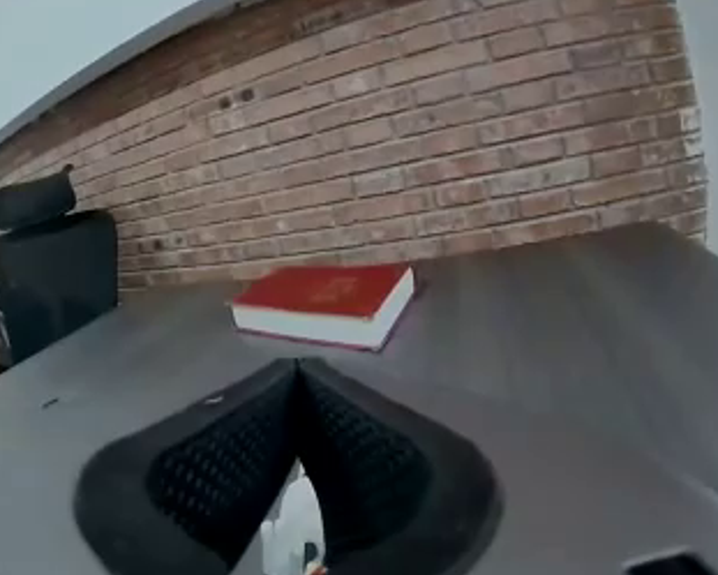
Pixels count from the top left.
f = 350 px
Question: depth check: the point at (28, 407) vs the point at (153, 19), which is farther
(a) the point at (153, 19)
(b) the point at (28, 407)
Answer: a

Question: I need to know if the point at (324, 282) is closer than 10 inches to the camera.
(a) No
(b) Yes
Answer: a

Question: What is the distance between the camera and the point at (333, 275)?
(a) 5.7 inches
(b) 2.7 inches
(c) 24.9 inches
(d) 11.9 inches
Answer: c

